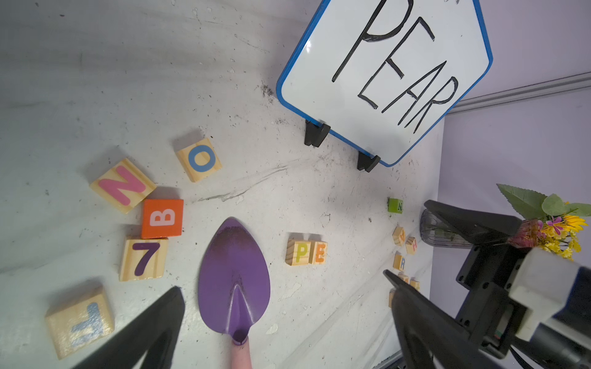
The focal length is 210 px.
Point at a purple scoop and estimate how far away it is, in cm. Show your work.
Location: (235, 283)
Opposite edges: (201, 263), (269, 297)
Size in the image = sqrt((269 - 201)^2 + (297 - 263)^2) = 76 px
Actual size: about 7.8 cm
Depth = focal length * actual size / size in the image = 210 * 7.8 / 76 = 21.6 cm
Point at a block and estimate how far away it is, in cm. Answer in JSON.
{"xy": [124, 186], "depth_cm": 15.7}
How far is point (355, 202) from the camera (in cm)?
37.9
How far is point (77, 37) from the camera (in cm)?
15.0
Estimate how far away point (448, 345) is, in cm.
6.4
